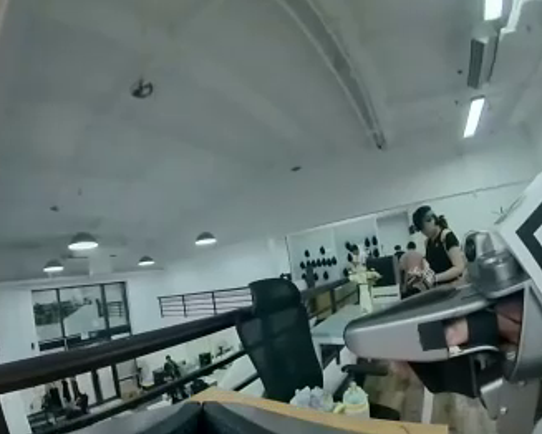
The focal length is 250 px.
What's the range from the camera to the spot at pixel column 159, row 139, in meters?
3.718 m
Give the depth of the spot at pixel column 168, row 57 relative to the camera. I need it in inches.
94.4 in
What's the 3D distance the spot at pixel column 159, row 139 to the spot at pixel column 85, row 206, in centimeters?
282.1 cm
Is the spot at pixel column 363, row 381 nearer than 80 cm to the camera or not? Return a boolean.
False
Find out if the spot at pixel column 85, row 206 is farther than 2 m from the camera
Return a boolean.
True
